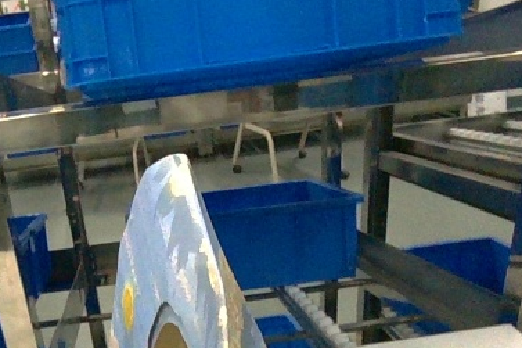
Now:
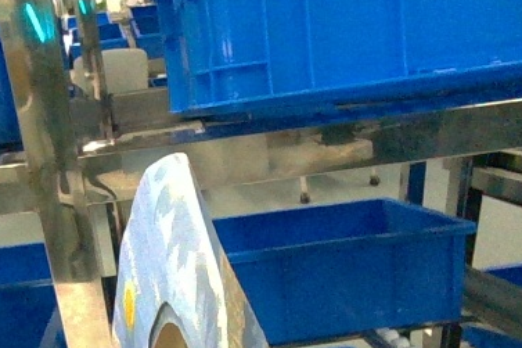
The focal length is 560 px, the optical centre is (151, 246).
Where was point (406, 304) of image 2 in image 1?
[307, 264]
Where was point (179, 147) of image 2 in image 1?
[50, 115]
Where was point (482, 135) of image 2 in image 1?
[261, 106]
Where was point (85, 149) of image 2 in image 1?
out of view
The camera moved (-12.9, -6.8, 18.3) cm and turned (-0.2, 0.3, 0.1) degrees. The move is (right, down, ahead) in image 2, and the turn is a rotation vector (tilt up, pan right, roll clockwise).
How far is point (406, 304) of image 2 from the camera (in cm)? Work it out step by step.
Same point in image 1: (307, 264)
Lens distortion: small
Without the rotation = (307, 264) rotated by (0.2, -0.3, -0.1) degrees = (304, 262)
Disparity in x = 304 − 406 = -102 px
Pixels from centre = 304 − 151 = 153 px
Depth = (focal length × move right − pixels from centre × move ahead) / disparity = (560 × (-12.9) − 153 × 18.3) / (-102) = (-7224 − 2799.9) / (-102) = -10023.9 / (-102) = 98.3 cm
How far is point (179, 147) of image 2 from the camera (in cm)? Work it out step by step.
Same point in image 1: (50, 115)
Lens distortion: small
Without the rotation = (50, 115) rotated by (0.2, -0.3, -0.1) degrees = (47, 113)
Disparity in x = 47 − 179 = -132 px
Pixels from centre = 47 − 151 = -104 px
Depth = (focal length × move right − pixels from centre × move ahead) / disparity = (560 × (-12.9) − (-104) × 18.3) / (-132) = (-7224 − (-1903.2)) / (-132) = -5320.8 / (-132) = 40.3 cm
